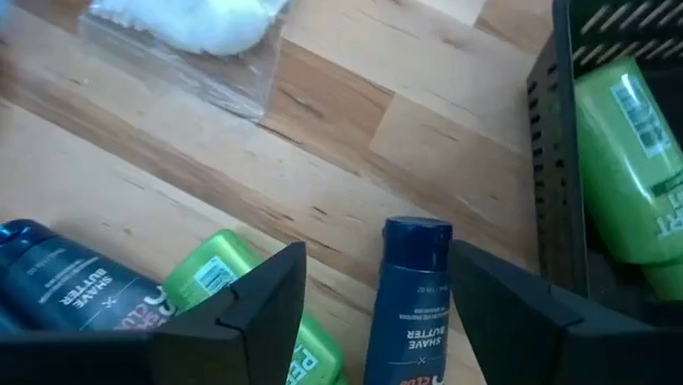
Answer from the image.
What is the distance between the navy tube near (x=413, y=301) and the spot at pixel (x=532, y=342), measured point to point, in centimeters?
Roughly 7.6 centimeters
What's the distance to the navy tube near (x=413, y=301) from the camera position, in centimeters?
Roughly 13.9 centimeters
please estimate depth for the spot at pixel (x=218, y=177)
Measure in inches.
Roughly 6.7 inches
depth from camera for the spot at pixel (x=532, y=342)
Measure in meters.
Roughly 0.065 meters
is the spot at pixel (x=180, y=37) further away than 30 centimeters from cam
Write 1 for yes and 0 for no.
0
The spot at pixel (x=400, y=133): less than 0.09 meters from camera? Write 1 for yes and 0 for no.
0
